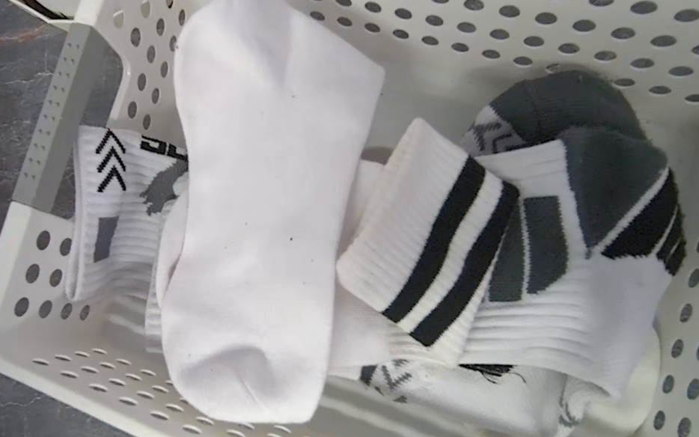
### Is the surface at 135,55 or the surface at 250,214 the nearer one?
surface at 250,214

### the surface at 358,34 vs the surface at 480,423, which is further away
surface at 358,34

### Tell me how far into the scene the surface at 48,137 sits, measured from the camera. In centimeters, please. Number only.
20.0

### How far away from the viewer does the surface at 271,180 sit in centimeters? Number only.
20.6

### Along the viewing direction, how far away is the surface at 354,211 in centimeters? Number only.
20.4

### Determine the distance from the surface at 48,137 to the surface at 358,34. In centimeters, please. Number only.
16.1

